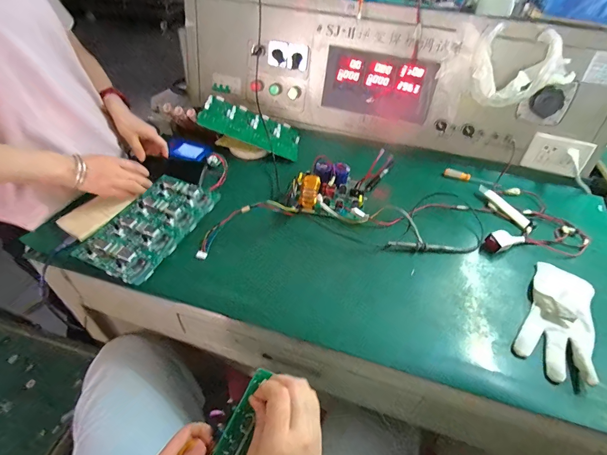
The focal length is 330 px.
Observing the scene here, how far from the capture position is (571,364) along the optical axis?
0.457m

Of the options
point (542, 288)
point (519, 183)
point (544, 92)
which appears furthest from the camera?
point (519, 183)

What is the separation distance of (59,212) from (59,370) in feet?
1.256

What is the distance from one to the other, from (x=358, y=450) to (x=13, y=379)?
2.473 ft

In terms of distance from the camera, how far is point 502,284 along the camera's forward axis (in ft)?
1.807

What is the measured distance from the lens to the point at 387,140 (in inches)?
32.18

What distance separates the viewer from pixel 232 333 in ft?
1.761

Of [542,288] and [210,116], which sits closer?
[542,288]

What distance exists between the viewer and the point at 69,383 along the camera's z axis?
72.1cm

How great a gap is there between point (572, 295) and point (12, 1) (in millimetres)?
1030

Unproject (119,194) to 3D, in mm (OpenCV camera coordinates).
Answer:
(-346, -62, 621)

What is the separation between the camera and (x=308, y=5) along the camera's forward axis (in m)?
0.730

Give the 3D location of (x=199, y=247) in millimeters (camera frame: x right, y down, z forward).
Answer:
(-179, 34, 570)

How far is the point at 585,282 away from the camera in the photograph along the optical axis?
0.557m

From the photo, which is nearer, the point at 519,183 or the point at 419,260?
the point at 419,260

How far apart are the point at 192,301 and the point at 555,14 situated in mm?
834

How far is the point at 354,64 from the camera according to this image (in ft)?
2.516

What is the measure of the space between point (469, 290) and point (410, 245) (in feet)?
0.389

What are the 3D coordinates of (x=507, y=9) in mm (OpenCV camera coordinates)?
(382, -408, 618)

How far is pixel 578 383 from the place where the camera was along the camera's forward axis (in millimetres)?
443

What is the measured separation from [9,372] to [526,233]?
112.3 cm

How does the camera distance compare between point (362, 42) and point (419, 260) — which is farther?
point (362, 42)

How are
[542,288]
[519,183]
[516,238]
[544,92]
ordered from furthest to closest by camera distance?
[519,183]
[544,92]
[516,238]
[542,288]
